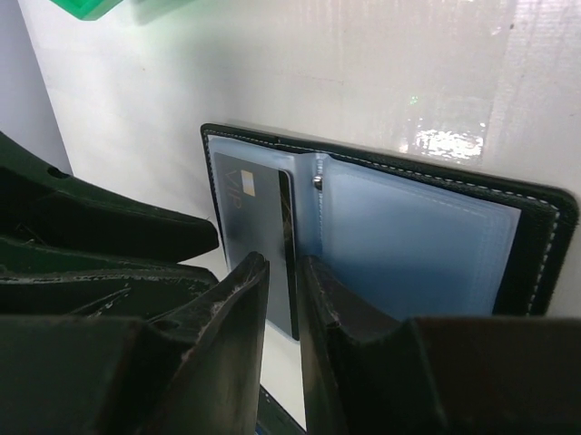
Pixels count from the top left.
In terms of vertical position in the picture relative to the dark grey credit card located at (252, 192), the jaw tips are further down.
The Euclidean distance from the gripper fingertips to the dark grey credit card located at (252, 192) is 0.033 metres.
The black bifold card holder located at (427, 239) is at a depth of 0.107 metres.
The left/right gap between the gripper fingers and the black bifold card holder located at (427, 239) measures 0.044 metres to the right.
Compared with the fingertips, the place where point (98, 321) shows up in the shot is lower.
